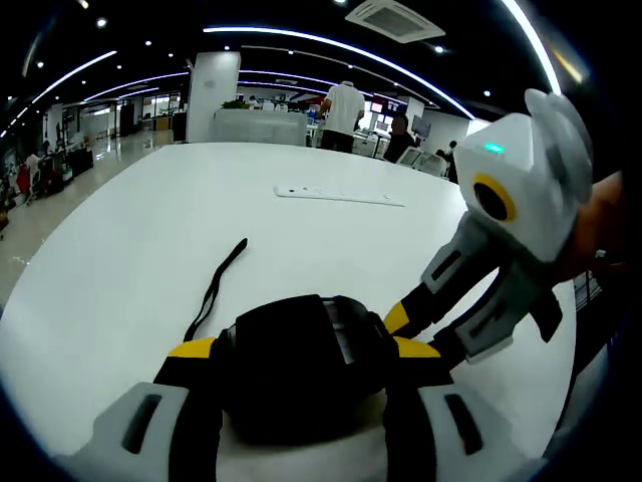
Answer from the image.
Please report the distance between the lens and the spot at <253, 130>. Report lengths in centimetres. About 84.9 centimetres from the camera.
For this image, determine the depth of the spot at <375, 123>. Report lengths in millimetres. The depth is 3353 millimetres.
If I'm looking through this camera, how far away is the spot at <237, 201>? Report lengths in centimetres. Roughly 33.1 centimetres.
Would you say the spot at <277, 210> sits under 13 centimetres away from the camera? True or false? false
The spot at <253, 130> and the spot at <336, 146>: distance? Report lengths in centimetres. 218.9 centimetres
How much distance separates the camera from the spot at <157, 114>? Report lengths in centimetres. About 370.9 centimetres from the camera.
